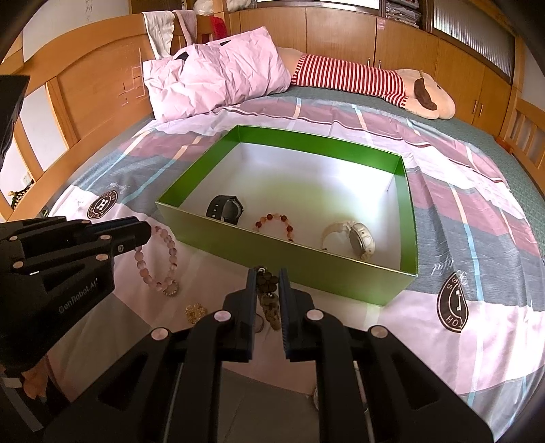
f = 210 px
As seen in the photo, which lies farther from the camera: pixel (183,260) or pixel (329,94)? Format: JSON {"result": "pixel (329,94)"}
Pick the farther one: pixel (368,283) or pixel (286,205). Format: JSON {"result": "pixel (286,205)"}
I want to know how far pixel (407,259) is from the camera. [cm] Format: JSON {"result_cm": 16.8}
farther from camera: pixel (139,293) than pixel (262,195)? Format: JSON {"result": false}
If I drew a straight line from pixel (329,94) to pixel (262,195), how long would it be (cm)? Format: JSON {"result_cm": 69.9}
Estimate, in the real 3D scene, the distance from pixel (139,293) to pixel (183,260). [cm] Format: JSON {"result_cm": 7.4}
